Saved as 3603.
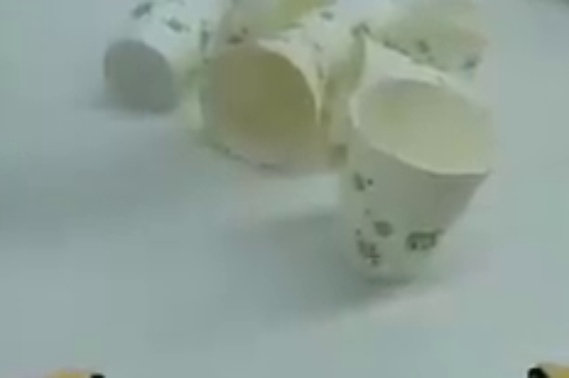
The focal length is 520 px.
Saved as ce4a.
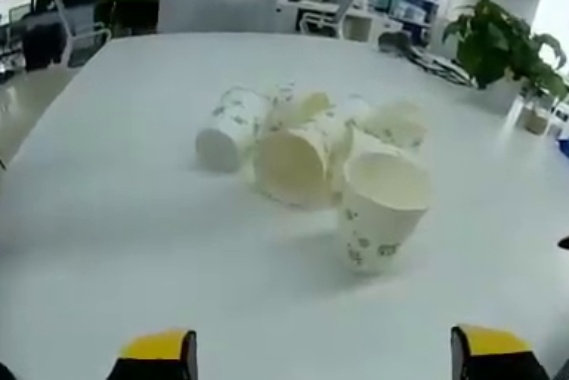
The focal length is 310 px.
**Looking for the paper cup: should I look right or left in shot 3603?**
Right

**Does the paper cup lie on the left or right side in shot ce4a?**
Right

